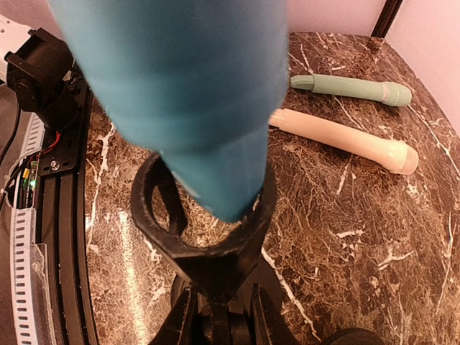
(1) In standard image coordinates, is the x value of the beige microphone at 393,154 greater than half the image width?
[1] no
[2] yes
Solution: 2
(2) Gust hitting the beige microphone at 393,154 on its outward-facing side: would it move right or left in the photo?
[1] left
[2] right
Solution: 1
